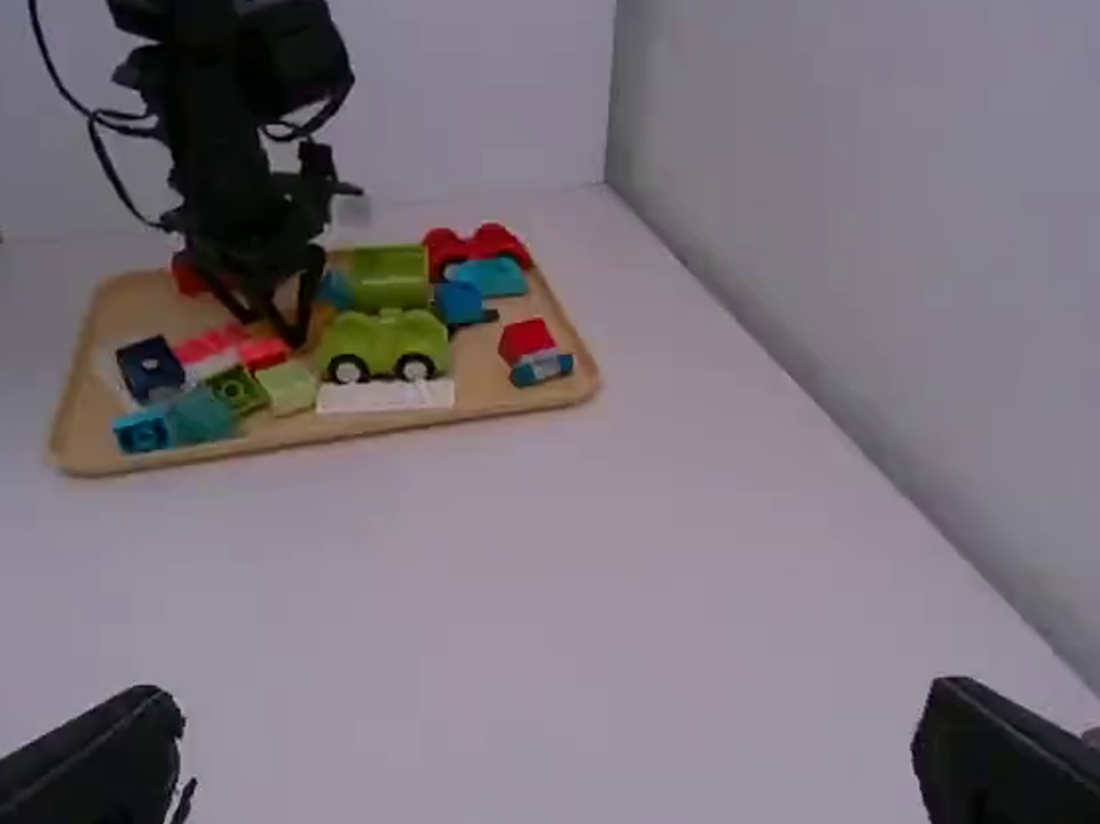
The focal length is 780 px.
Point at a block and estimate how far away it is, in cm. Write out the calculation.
Pixel: (288, 383)
Edges: (268, 395), (315, 379)
Span in pixels = sqrt((315 - 268)^2 + (395 - 379)^2) = 50 px
True span: about 3.3 cm
Distance = focal length * true span / span in pixels = 780 * 3.3 / 50 = 51.5 cm
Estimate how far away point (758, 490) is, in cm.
50.7
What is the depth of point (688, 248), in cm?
78.1
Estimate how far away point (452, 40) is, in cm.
76.1
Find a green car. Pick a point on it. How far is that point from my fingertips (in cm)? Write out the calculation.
Where the fingertips would meet: pixel (553, 727), depth: about 9.5 cm
Green car: pixel (397, 343), depth: about 57.4 cm
Ahead = object depth - fingertip depth = 57.4 - 9.5 = 47.9 cm
Right of the fingertips: about -11.1 cm
Down from the fingertips: about -10.8 cm
Straight-line distance = sqrt(ahead^2 + right^2 + down^2) = sqrt(47.9^2 + (-11.1)^2 + (-10.8)^2) = 50.3 cm
